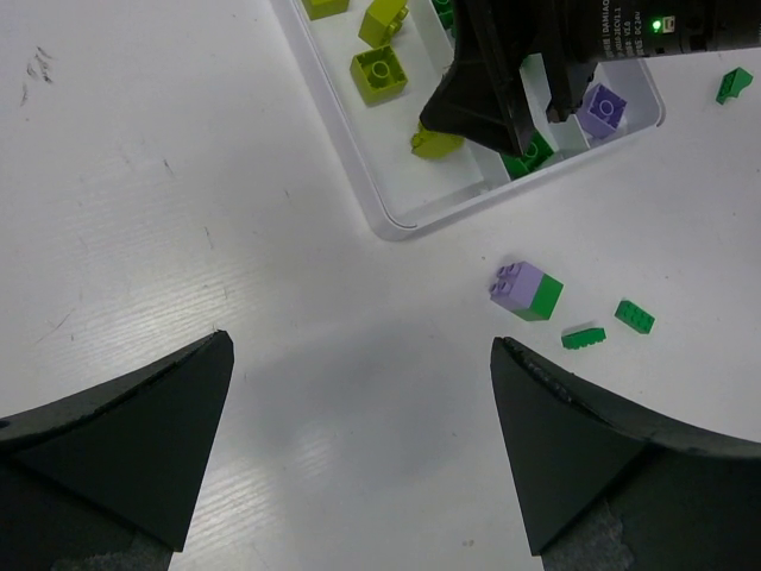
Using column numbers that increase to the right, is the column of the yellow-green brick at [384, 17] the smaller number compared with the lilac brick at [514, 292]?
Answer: yes
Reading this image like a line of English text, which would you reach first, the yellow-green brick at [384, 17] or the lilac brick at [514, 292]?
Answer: the yellow-green brick
